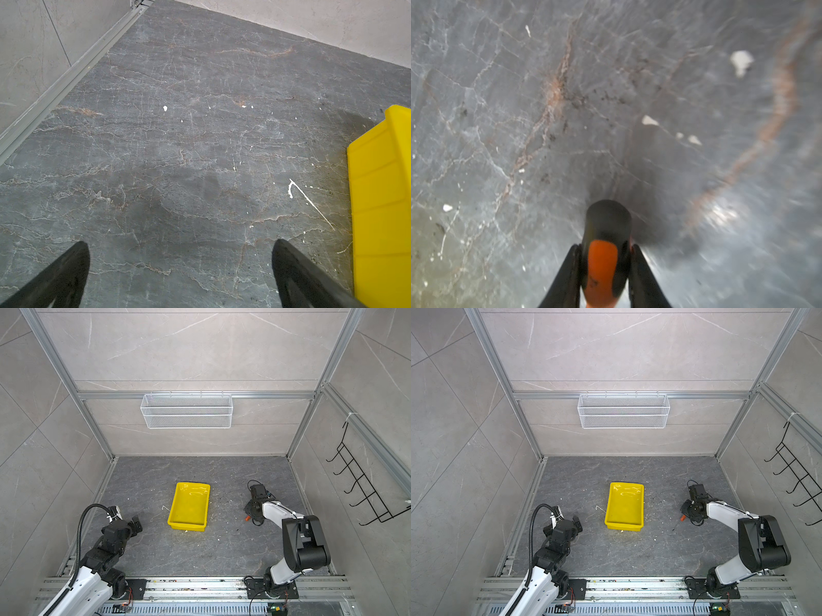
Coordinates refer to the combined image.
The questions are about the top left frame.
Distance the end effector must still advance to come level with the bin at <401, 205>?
Approximately 2.8 in
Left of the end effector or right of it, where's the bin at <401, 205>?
Right
